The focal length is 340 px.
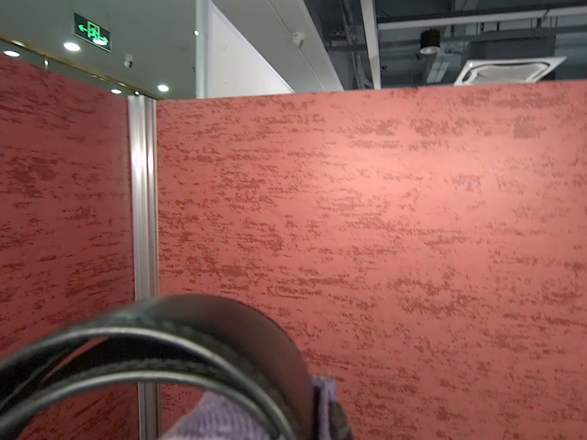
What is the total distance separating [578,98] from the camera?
47.2cm

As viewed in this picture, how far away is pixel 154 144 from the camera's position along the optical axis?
2.155 feet

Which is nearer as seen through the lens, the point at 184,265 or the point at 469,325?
the point at 469,325

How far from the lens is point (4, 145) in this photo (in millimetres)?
437

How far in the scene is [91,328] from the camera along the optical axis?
2.93 inches

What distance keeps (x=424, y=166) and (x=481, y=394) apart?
0.356 meters

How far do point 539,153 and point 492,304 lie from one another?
221mm

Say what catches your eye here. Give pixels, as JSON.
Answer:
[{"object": "black belt", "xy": [185, 342]}]

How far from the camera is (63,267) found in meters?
0.521

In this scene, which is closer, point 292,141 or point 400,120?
point 400,120

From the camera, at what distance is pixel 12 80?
44.4cm

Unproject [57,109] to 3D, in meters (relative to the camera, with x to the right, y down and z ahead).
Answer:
(-0.339, -0.149, 0.504)

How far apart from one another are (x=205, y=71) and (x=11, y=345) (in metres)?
0.663

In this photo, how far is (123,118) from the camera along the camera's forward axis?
632 millimetres

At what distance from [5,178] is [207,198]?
0.284 metres

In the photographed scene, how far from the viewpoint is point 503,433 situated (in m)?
0.539

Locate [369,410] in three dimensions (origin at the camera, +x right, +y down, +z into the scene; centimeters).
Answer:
(13.4, 31.3, 59.4)
